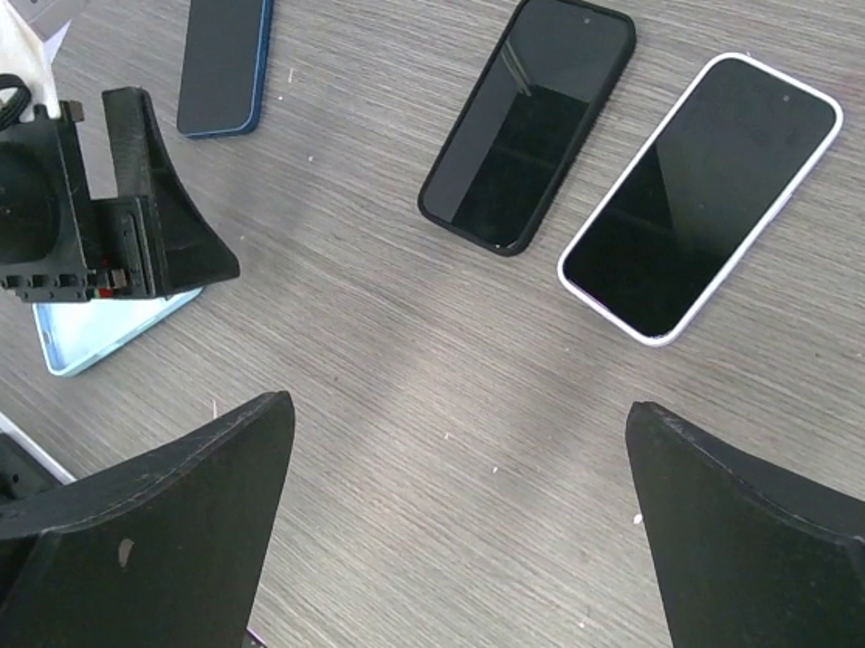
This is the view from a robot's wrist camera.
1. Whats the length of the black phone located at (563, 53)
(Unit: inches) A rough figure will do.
6
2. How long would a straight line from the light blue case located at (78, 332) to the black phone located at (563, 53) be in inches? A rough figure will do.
16
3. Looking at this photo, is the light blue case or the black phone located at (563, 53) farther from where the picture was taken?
light blue case
